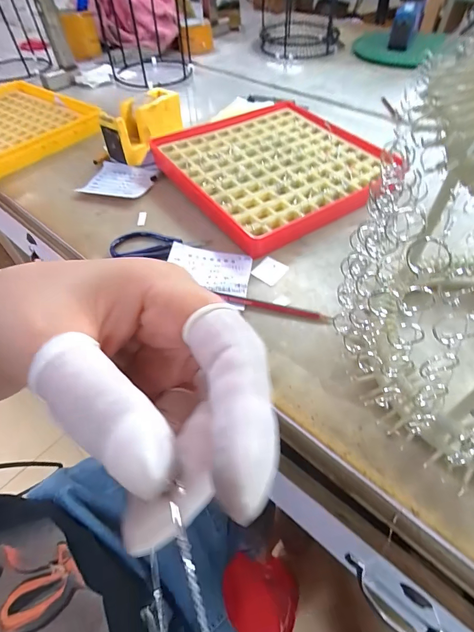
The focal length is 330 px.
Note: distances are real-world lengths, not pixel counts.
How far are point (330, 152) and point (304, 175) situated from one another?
75 millimetres

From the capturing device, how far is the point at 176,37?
32.97 inches

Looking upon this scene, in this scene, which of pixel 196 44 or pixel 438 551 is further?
pixel 196 44

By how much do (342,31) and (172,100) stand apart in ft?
2.053

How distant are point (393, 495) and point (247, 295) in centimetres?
21.6

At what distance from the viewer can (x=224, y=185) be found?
0.450 m

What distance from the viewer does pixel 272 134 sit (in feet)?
1.780

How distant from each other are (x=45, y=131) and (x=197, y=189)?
35.0 centimetres

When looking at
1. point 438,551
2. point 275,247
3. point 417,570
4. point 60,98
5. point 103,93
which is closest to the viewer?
point 438,551

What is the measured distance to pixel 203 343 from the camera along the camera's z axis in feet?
0.322

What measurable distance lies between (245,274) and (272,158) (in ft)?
0.736

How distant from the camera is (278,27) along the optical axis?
2.997ft

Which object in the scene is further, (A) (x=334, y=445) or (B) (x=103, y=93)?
(B) (x=103, y=93)

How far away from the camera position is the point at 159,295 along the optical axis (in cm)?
10.5

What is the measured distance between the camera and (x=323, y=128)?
540mm

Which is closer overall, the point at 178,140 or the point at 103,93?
the point at 178,140

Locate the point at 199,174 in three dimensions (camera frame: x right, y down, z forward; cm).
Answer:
(-5.1, -19.5, 46.1)

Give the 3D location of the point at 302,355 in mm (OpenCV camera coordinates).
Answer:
(61, 37, 312)

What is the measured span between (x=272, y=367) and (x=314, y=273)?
13.3 cm

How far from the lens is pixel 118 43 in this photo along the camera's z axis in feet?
2.617

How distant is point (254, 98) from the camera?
67.1cm

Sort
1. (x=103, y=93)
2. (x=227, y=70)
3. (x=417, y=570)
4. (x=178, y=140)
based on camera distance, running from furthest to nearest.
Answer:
1. (x=227, y=70)
2. (x=103, y=93)
3. (x=178, y=140)
4. (x=417, y=570)

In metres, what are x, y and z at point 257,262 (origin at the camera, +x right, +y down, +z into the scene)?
(0.025, -0.063, 0.392)
